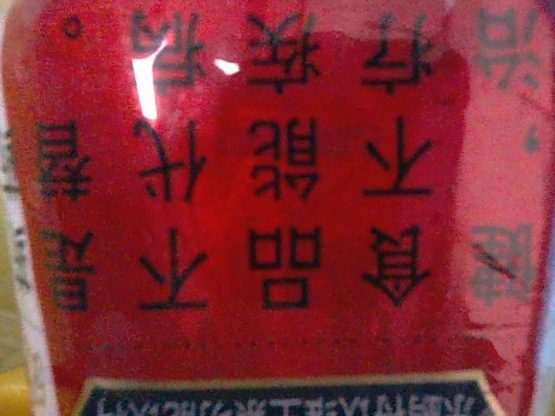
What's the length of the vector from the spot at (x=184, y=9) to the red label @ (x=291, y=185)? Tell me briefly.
As the crow flies, the spot at (x=184, y=9) to the red label @ (x=291, y=185) is 2.3 cm.
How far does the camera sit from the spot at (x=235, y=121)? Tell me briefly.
Relative to the camera, the spot at (x=235, y=121) sits at a depth of 5.2 cm.
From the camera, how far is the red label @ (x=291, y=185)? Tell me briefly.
The red label @ (x=291, y=185) lies at roughly 5.2 cm from the camera.
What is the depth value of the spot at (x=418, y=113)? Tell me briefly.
Relative to the camera, the spot at (x=418, y=113) sits at a depth of 5.1 cm.
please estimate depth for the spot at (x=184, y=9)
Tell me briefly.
The z-distance from the camera to the spot at (x=184, y=9) is 5.1 cm.
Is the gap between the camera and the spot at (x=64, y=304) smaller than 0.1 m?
Yes
